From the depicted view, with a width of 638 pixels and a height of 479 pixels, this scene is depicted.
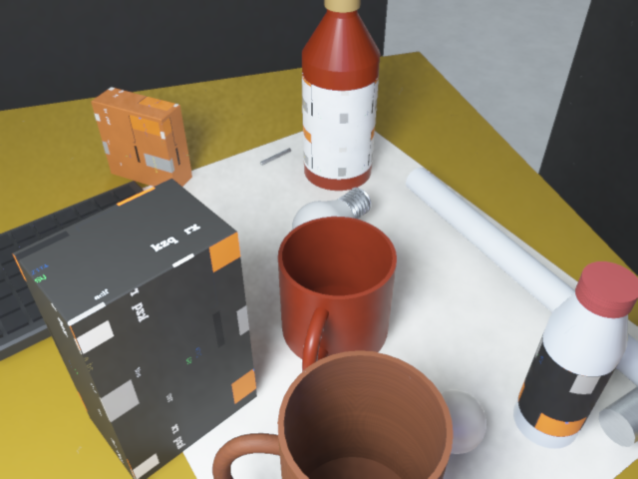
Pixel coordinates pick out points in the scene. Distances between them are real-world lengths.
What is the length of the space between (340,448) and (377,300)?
3.85 inches

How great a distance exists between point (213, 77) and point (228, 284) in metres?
0.66

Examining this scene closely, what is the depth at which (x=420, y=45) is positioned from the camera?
8.526 feet

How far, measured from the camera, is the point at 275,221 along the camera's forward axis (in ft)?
1.86

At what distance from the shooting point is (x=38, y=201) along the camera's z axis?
0.59 metres

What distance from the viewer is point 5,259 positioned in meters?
0.51

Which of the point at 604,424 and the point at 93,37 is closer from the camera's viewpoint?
the point at 604,424

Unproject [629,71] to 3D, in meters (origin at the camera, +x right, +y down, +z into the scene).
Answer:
(0.429, -0.232, 0.837)

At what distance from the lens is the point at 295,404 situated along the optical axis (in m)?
0.31

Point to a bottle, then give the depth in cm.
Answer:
(576, 355), 33.8 cm

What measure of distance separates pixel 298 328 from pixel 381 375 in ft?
0.37

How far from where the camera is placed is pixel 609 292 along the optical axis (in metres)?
0.32

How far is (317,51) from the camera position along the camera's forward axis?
0.52 m

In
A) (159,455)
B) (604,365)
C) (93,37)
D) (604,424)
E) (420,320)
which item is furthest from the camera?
(93,37)

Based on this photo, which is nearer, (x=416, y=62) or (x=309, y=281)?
(x=309, y=281)

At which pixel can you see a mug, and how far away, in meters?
[335, 270], 0.490 meters

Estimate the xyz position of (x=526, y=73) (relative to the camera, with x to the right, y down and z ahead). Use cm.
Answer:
(82.8, -66.1, 241.5)

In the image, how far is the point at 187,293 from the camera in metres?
0.32

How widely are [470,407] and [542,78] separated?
2.28 meters
